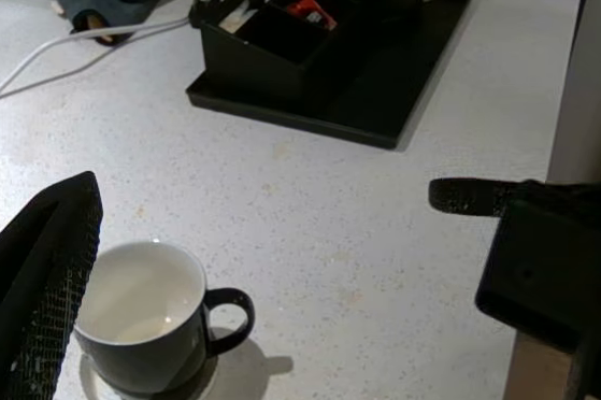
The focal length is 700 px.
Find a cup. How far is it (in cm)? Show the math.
Location: (148, 345)
Endpoints: (92, 362), (204, 271)
Size in pixels = sqrt((204 - 92)^2 + (362 - 271)^2) = 144 px
Physical size ≈ 9.1 cm
Depth = focal length * physical size / size in pixels = 700 * 9.1 / 144 = 44.2 cm
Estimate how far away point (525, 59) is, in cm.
83.4
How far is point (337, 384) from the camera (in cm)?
51.4
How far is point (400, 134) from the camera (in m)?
0.705
